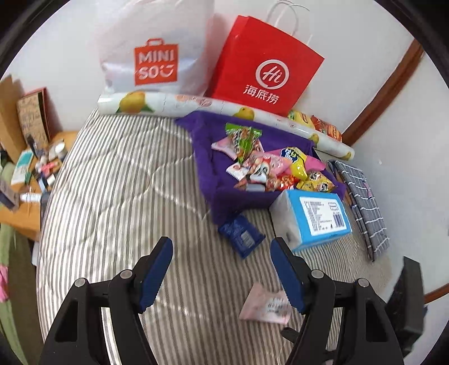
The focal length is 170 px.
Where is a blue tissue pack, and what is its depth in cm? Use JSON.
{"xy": [242, 235], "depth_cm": 23.2}
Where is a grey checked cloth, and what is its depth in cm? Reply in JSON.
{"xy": [365, 209], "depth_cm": 36.9}
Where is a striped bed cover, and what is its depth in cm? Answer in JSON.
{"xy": [125, 189], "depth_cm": 22.6}
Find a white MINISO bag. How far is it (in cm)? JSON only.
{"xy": [137, 58], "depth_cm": 22.8}
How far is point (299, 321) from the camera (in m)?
0.193
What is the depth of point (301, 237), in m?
0.214
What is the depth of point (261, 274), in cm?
22.3
